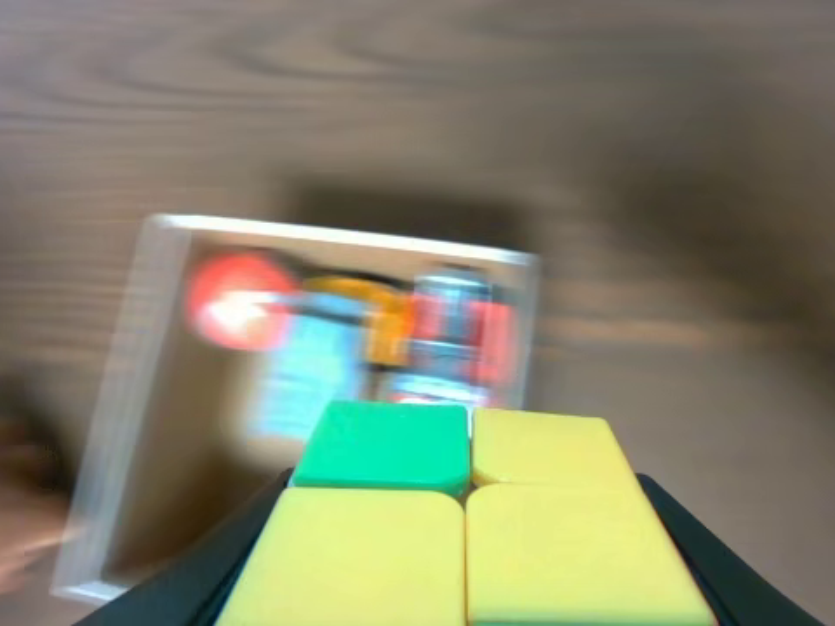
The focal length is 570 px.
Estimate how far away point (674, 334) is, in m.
0.34
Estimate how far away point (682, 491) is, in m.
0.33
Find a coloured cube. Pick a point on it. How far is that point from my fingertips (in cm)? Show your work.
Where the fingertips would meet: at (463, 517), depth ≈ 9.5 cm
Coloured cube: at (383, 446), depth ≈ 8.4 cm
Forward = object depth - fingertip depth = 8.4 - 9.5 = -1.1 cm
Right of the fingertips ≈ -1.2 cm
Down from the fingertips ≈ -1.5 cm
Total distance = sqrt(forward^2 + right^2 + down^2) = sqrt((-1.1)^2 + (-1.2)^2 + (-1.5)^2) = 2.2 cm
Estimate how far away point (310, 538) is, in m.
0.07
